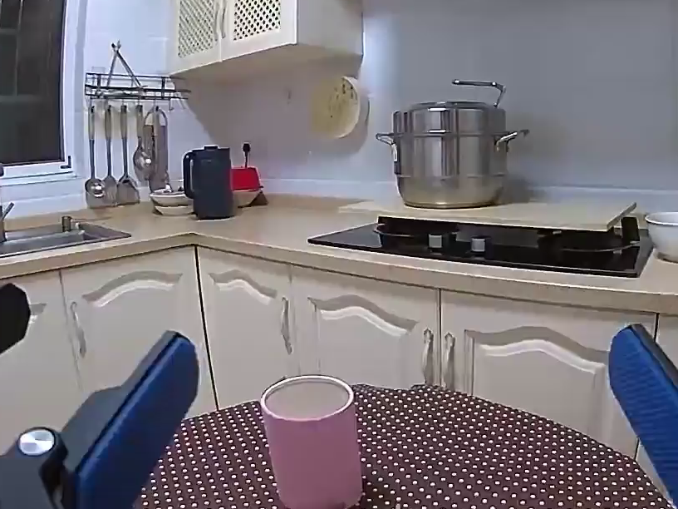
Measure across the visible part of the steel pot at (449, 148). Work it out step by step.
Physical span ~ 29.0 cm
Opposite edges: (397, 182), (506, 124)
Span in the image = sqrt((506 - 397)**2 + (182 - 124)**2) = 123 px
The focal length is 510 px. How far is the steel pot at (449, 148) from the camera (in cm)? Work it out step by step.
Depth = focal length * physical span / span in the image = 510 * 29.0 / 123 = 120.2 cm
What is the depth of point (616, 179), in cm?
127.5
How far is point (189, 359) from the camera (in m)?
0.103
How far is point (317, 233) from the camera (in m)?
1.334
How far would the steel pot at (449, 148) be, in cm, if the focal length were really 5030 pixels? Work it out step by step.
Depth = focal length * physical span / span in the image = 5030 * 29.0 / 123 = 1185.9 cm
